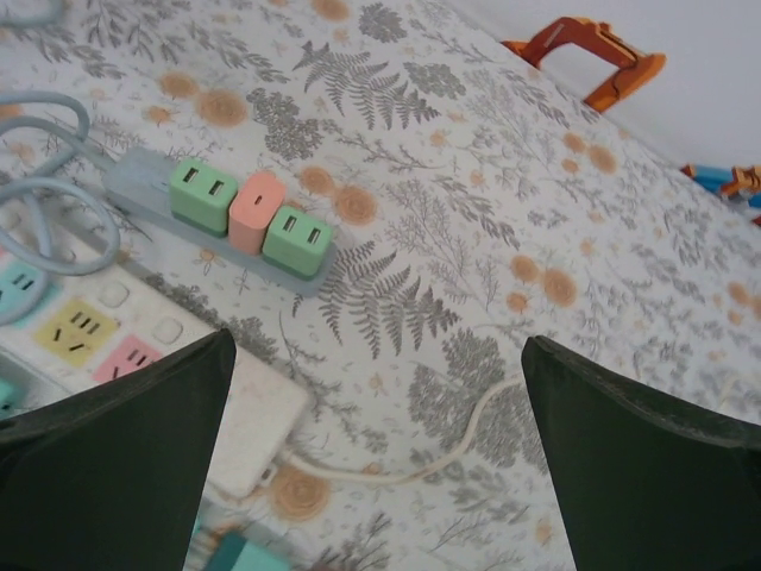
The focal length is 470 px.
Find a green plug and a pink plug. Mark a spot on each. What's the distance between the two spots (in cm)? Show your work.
Green plug: at (202, 193), depth ≈ 30.2 cm
Pink plug: at (259, 196), depth ≈ 31.8 cm
Gap across the image ≈ 3.3 cm
Depth gap = 31.8 - 30.2 = 1.6 cm
Distance = √(gap across the image² + depth gap²) = √(3.3² + 1.6²) = 3.7 cm
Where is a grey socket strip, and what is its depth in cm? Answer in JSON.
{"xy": [136, 184], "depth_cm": 33.4}
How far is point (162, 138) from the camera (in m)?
0.388
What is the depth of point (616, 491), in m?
0.089
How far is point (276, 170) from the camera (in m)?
0.411
